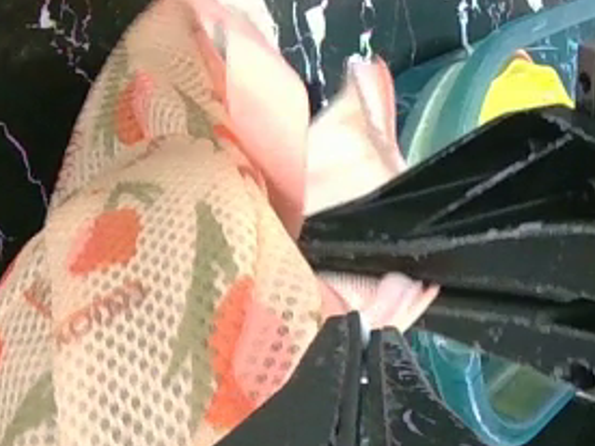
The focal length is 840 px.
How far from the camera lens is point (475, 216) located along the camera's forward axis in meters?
0.202

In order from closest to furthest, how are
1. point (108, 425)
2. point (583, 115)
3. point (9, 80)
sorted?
1. point (108, 425)
2. point (583, 115)
3. point (9, 80)

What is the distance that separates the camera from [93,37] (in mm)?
343

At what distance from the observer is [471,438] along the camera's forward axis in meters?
0.089

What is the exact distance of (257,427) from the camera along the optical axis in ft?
0.310

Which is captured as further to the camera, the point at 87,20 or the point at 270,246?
the point at 87,20

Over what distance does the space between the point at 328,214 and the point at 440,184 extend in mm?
31

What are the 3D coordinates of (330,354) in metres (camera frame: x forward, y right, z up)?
(0.119, 0.005, -0.019)

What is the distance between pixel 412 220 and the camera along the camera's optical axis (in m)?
0.203

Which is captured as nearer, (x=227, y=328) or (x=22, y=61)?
(x=227, y=328)

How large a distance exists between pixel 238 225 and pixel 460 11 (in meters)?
0.410

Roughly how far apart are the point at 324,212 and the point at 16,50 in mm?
166

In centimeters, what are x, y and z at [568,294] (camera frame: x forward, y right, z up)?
(17.8, 5.9, -1.5)

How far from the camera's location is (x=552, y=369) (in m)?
0.184

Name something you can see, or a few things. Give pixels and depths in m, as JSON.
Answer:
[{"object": "bag", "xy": [141, 304], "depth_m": 0.166}]

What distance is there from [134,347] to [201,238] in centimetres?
2.4

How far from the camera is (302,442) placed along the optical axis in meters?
0.088

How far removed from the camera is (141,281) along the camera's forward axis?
16.7 centimetres
